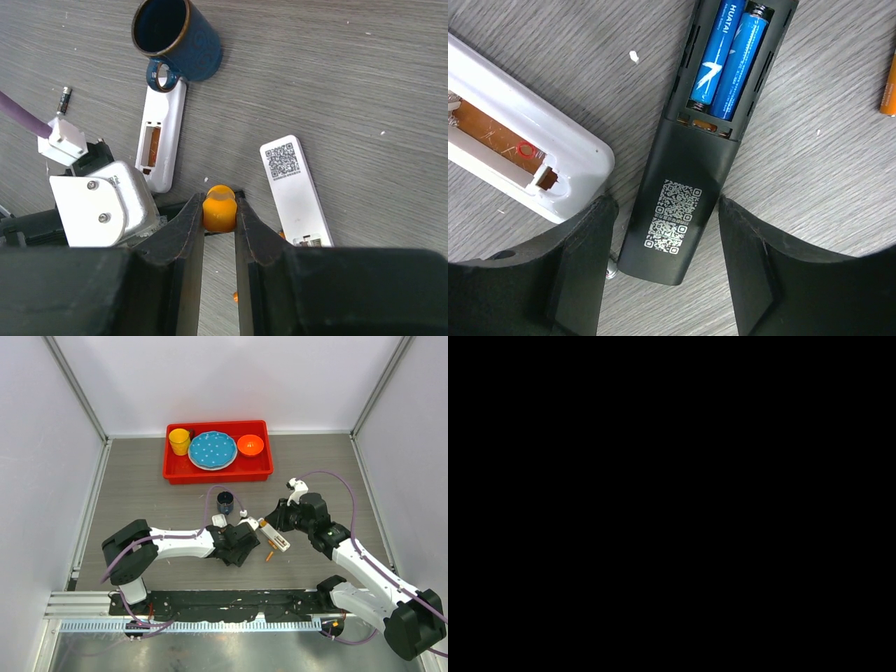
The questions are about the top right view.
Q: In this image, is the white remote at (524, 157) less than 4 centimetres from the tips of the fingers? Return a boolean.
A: false
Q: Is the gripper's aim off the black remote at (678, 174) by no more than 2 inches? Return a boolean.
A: true
